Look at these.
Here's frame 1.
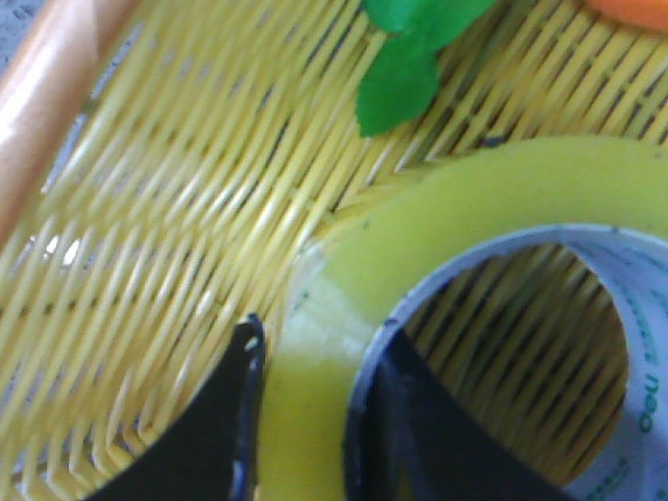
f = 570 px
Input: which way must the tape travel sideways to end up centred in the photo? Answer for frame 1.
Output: left
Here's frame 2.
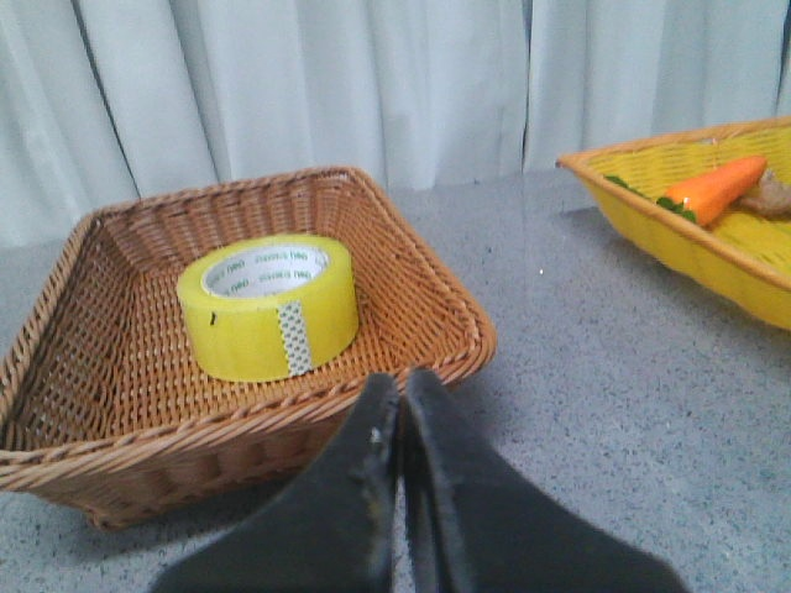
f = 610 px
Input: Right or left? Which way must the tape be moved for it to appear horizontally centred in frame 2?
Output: right
